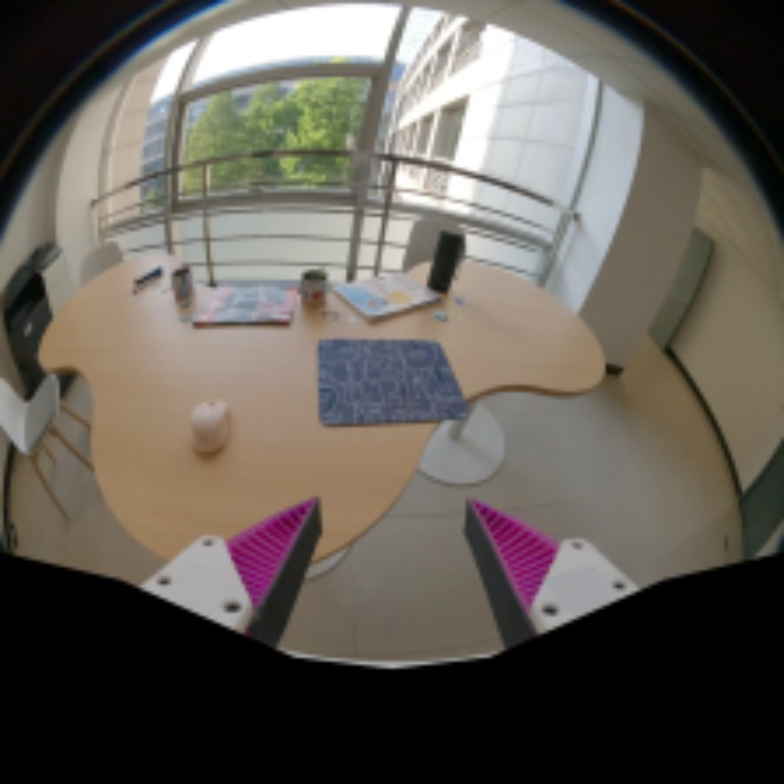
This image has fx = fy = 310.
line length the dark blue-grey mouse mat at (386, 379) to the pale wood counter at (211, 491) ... 16.1in
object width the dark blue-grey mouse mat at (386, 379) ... 11.6in
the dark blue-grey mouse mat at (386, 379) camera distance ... 25.5in
